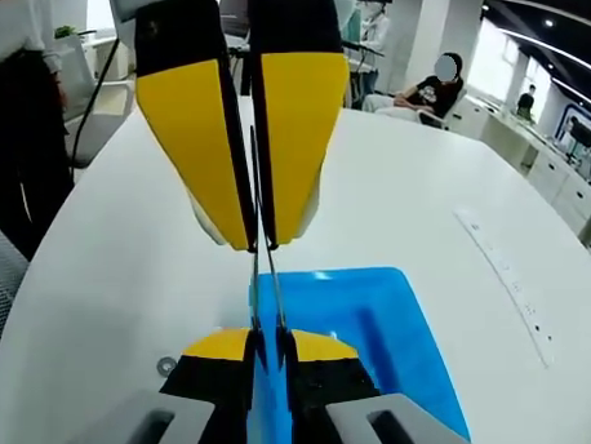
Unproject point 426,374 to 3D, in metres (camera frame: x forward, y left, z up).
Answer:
(0.155, -0.094, -0.108)

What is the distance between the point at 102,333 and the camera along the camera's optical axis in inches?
6.40

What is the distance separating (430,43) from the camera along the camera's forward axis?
311.1 centimetres

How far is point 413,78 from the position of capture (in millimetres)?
3621

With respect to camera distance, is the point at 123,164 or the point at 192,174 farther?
the point at 123,164

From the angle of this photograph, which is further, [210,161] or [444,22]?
[444,22]

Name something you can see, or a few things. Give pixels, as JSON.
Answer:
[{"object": "tweezers", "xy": [257, 267]}]

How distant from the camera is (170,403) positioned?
0.177 ft

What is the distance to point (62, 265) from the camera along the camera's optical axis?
192mm

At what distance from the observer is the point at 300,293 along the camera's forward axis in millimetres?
196

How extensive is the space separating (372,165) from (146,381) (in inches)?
17.70

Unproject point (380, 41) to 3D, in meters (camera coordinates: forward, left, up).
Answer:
(2.000, -0.803, 1.606)

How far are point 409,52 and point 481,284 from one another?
4759mm

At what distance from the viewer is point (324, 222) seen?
1.053 ft

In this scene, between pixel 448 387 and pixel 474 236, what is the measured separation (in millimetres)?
301

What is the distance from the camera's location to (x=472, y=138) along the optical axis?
253.4cm

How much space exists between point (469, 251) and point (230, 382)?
37.7cm

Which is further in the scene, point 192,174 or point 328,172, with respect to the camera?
point 328,172
